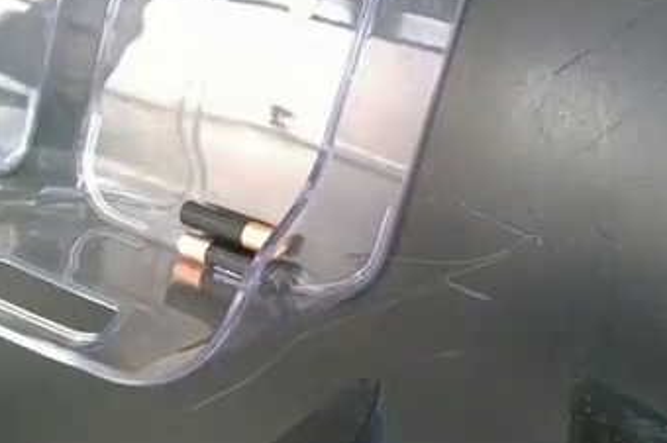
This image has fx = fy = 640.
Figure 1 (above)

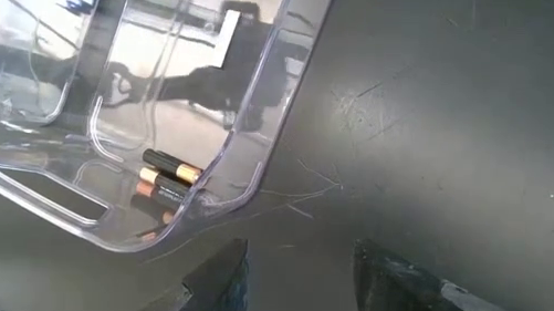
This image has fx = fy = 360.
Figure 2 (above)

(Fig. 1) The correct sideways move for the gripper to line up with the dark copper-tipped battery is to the left.
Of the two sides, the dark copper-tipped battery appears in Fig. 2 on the left.
